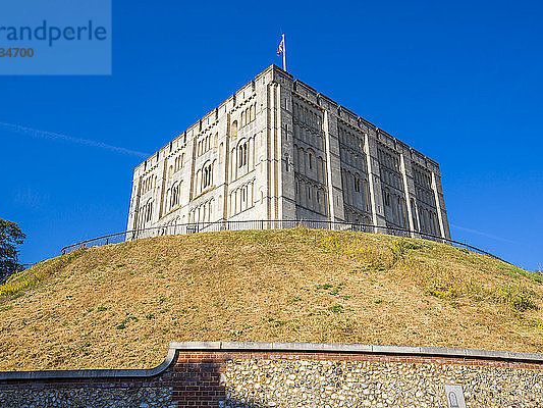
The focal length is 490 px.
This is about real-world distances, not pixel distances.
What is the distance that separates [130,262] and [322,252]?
1160cm

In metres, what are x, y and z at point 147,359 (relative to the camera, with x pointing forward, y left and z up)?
(17.20, 4.37, -5.46)

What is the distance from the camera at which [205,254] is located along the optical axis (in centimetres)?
2991

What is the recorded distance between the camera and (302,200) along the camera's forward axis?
4630 cm

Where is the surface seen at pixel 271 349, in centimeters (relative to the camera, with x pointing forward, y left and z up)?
(1376, 0, -407)

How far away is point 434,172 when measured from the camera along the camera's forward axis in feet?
229

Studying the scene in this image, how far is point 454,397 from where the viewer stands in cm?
1362

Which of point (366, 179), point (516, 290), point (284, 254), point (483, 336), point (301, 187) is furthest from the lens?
point (366, 179)

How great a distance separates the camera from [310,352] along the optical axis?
1382 cm

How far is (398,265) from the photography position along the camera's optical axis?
26956 mm

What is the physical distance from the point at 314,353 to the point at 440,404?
12.0 ft

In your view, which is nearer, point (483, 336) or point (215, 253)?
point (483, 336)

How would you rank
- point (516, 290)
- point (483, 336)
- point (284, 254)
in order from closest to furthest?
point (483, 336), point (516, 290), point (284, 254)

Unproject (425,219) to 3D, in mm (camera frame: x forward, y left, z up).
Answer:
(63191, -19686, -2016)

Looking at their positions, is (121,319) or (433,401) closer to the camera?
(433,401)

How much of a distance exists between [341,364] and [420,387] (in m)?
2.23

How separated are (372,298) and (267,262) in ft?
24.7

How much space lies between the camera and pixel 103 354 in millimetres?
17937

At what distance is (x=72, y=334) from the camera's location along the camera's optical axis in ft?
65.7

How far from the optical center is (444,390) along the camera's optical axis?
13.7 meters

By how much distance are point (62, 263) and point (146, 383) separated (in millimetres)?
20871

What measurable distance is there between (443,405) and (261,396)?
197 inches

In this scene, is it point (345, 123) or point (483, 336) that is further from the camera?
point (345, 123)
